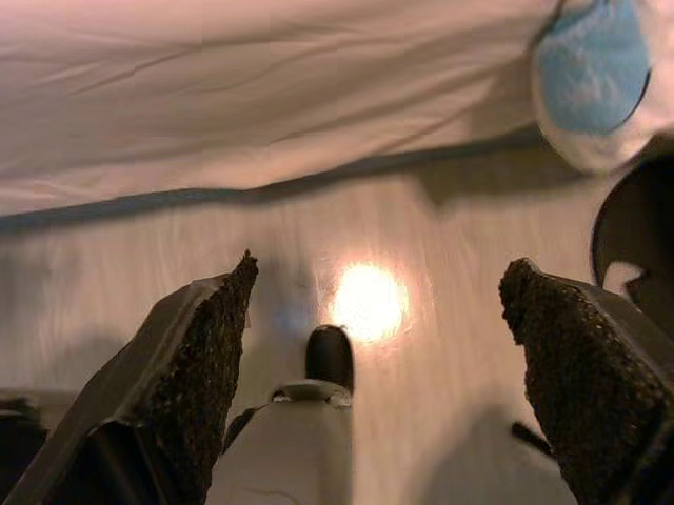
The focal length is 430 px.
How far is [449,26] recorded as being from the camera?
30.1 centimetres

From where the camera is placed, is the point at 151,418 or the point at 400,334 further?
the point at 400,334

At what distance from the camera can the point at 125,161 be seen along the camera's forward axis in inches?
16.43

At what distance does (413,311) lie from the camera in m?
0.642

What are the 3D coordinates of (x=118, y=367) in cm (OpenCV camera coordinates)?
(-3.5, 1.9, 6.7)

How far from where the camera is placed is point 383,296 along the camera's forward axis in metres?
0.644

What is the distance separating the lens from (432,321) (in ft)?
2.100

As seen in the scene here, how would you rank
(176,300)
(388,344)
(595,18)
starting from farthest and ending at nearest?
1. (388,344)
2. (595,18)
3. (176,300)

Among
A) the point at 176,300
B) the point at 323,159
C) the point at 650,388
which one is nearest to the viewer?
the point at 650,388

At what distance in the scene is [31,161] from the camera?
39.0cm

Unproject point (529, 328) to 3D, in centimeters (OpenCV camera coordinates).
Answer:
(4.3, 1.8, 9.5)

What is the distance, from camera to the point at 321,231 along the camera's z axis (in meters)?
0.656

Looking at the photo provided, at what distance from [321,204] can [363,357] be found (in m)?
0.239

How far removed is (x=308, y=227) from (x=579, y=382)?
59.1 centimetres

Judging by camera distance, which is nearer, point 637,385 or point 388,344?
point 637,385

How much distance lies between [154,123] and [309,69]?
14.2cm

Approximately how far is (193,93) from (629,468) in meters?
0.341

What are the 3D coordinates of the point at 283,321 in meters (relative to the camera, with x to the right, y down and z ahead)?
(-0.079, 0.110, 0.632)

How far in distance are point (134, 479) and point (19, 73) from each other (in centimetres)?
32.1

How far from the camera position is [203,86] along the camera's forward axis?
323 mm

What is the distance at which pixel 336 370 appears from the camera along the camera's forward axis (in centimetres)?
60.6

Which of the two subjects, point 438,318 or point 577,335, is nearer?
point 577,335

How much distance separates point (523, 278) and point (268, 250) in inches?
22.38
